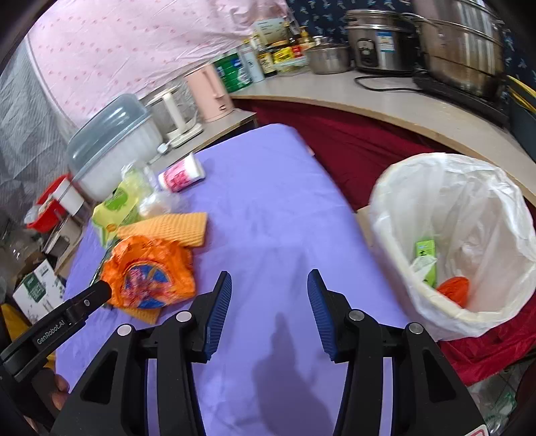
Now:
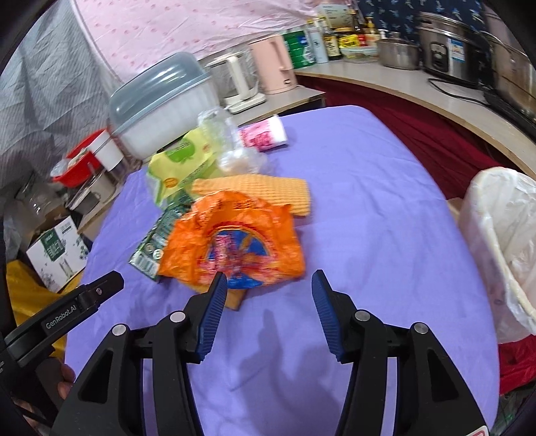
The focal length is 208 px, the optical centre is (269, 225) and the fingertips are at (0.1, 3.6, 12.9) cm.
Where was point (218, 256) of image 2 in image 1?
[132, 285]
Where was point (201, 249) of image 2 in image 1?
[120, 281]
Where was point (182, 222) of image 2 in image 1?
[107, 263]
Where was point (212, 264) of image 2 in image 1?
[129, 291]
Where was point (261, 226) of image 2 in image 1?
[161, 260]
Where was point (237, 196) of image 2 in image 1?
[142, 239]
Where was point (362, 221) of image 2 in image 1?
[251, 242]
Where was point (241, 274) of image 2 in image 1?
[148, 297]
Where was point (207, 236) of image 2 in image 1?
[122, 272]
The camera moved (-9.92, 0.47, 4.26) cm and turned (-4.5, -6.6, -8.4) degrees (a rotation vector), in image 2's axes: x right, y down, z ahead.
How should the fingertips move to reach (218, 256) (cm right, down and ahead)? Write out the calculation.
Match in image 1: (132, 285)
Lens distortion: too large to triangulate
Depth by eye ≈ 17.5 cm
Right of the camera ≈ -4.5 cm
Down from the camera ≈ 2.7 cm
Offset = (right, down, depth) - fingertips = (-4.5, 2.7, 17.5) - (0.1, 3.6, 12.9) = (-4.6, -0.9, 4.6) cm
Between the fingers? no
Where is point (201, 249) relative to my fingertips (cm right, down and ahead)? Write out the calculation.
Match in image 1: (120, 281)
Lens distortion: too large to triangulate
Depth by eye ≈ 17.0 cm
Right of the camera ≈ -5.8 cm
Down from the camera ≈ 2.0 cm
Offset = (right, down, depth) - fingertips = (-5.8, 2.0, 17.0) - (0.1, 3.6, 12.9) = (-5.9, -1.6, 4.1) cm
Between the fingers? no
